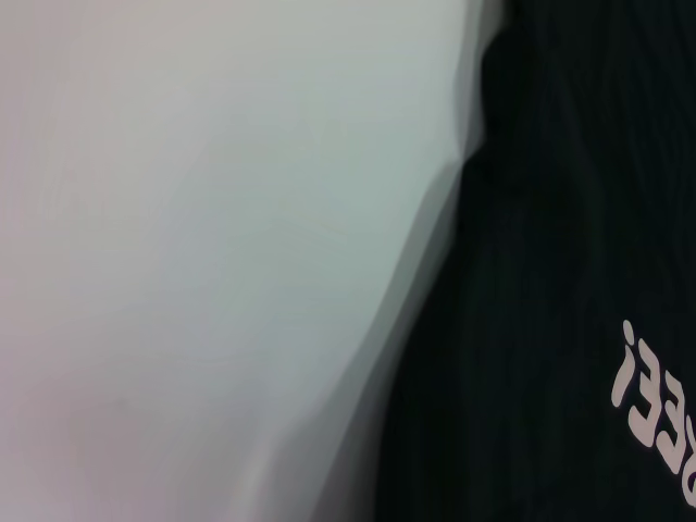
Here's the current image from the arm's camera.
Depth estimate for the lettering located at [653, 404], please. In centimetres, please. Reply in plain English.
35.8 centimeters, roughly.
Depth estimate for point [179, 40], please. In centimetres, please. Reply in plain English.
16.4 centimeters, roughly.
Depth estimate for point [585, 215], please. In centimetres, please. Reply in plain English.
27.7 centimeters, roughly.
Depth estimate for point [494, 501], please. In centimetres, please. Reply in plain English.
22.4 centimeters, roughly.
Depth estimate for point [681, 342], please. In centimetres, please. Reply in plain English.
41.1 centimeters, roughly.
